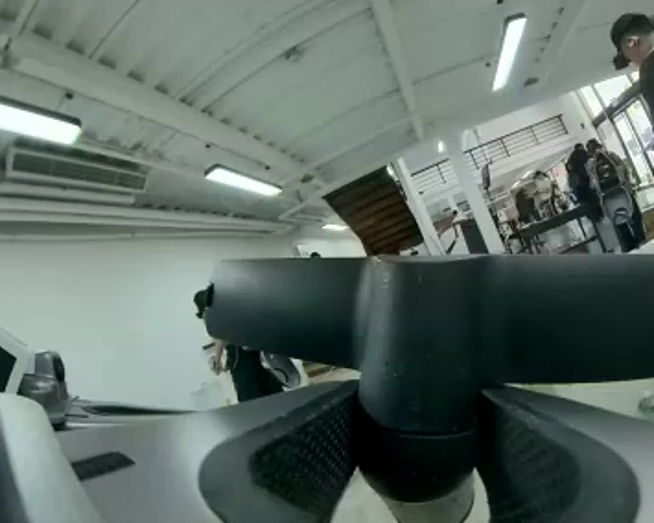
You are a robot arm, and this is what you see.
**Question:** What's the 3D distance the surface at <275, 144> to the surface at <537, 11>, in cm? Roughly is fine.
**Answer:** Estimated: 316 cm.

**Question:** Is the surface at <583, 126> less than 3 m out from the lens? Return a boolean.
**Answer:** false

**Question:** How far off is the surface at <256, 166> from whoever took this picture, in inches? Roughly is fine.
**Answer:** That's 137 in.

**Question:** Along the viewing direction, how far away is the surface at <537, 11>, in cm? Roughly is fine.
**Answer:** Roughly 158 cm.

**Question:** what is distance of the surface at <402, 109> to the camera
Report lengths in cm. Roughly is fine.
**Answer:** 311 cm.

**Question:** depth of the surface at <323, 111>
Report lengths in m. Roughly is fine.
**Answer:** It's about 2.84 m away.

